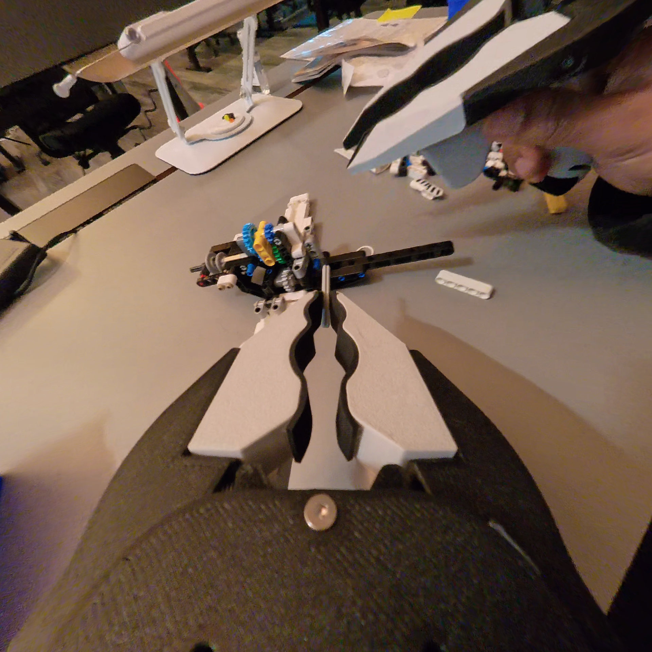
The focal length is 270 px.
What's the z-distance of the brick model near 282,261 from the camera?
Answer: Its depth is about 20.4 cm.
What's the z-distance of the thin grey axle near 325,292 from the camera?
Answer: Its depth is about 14.4 cm.
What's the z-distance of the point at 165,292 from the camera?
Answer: Its depth is about 27.5 cm.
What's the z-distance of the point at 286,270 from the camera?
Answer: Its depth is about 21.4 cm.
